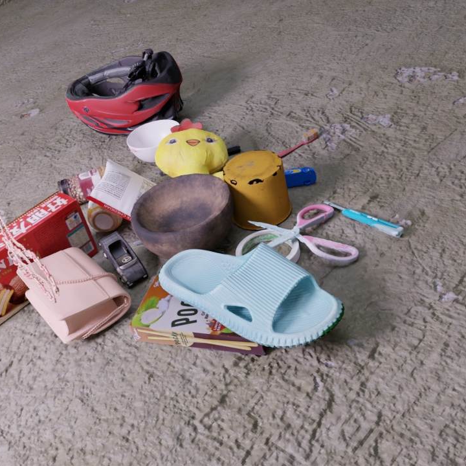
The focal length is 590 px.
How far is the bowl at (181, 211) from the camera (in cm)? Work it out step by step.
Edge pixels: (130, 216), (232, 216)
True size ~ 16.0 cm
Size in pixels = 232 - 130 = 102 px
Distance from the camera = focal length * true size / size in pixels = 590 * 16.0 / 102 = 92.5 cm
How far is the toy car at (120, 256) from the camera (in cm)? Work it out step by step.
Edge pixels: (107, 235), (138, 282)
True size ~ 8.9 cm
Size in pixels = sqrt((138 - 107)**2 + (282 - 235)**2) = 56 px
Distance from the camera = focal length * true size / size in pixels = 590 * 8.9 / 56 = 93.8 cm
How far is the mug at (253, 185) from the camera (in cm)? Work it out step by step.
Edge pixels: (239, 154), (258, 229)
True size ~ 12.8 cm
Size in pixels = sqrt((258 - 239)**2 + (229 - 154)**2) = 77 px
Distance from the camera = focal length * true size / size in pixels = 590 * 12.8 / 77 = 98.1 cm
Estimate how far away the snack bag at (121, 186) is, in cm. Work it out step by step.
Edge pixels: (106, 161), (154, 186)
True size ~ 9.4 cm
Size in pixels = sqrt((154 - 106)**2 + (186 - 161)**2) = 54 px
Distance from the camera = focal length * true size / size in pixels = 590 * 9.4 / 54 = 102.7 cm
